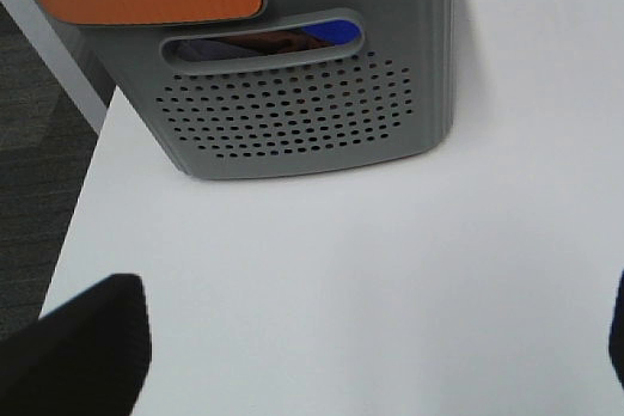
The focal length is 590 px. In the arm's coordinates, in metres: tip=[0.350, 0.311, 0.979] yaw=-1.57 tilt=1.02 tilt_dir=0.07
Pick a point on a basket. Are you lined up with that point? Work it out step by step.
Basket: pixel (371, 99)
Going straight down, the gripper lands: below the picture
Gap right in the picture ≈ -0.023 m
Gap up in the picture ≈ 0.228 m
Picture right, in the arm's axes = (cos(yaw), sin(yaw)) = (cos(-1.57), sin(-1.57)) = (0.001, -1.000)
Picture up, in the arm's axes = (-sin(yaw), cos(yaw)) = (1.000, 0.001)
Move = gap right × picture right + gap up × picture up = -0.023 × (0.001, -1.000) + 0.228 × (1.000, 0.001) = (0.228, 0.023) m
Target = tip + move = (0.350, 0.311) + (0.228, 0.023) = (0.578, 0.334) m
Length of the move = √(0.228² + 0.023²) = 0.229 m
Lined up (within 0.02 m)? 0.229 ≥ 0.02, so no
